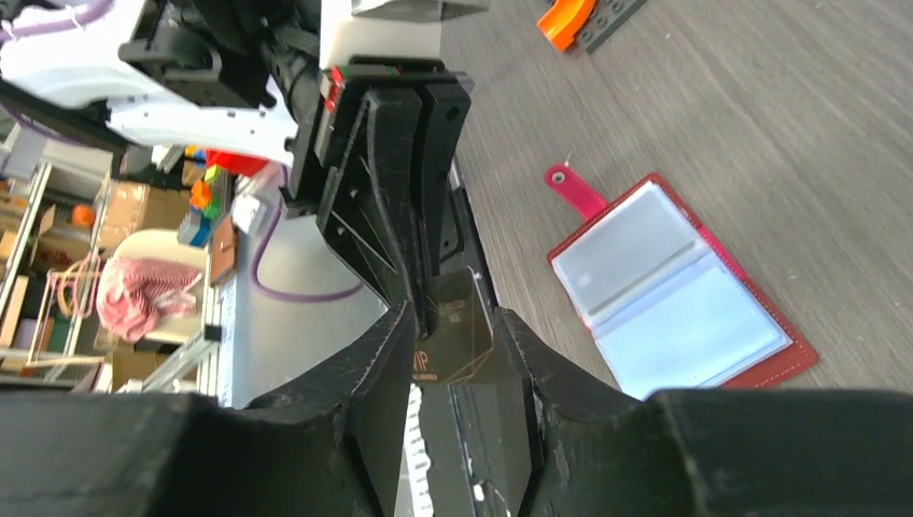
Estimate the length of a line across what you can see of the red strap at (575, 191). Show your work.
Actual size: about 5.3 cm
Edge pixels: (550, 167), (598, 213)
Apparent size = sqrt((598 - 550)^2 + (213 - 167)^2) = 66 px
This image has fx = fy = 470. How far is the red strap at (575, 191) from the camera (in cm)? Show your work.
Depth = focal length * actual size / apparent size = 470 * 5.3 / 66 = 37.7 cm
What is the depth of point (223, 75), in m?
0.27
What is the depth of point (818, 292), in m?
0.26
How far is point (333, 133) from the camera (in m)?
0.20
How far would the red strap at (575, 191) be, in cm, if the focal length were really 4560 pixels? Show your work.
Depth = focal length * actual size / apparent size = 4560 * 5.3 / 66 = 366.2 cm
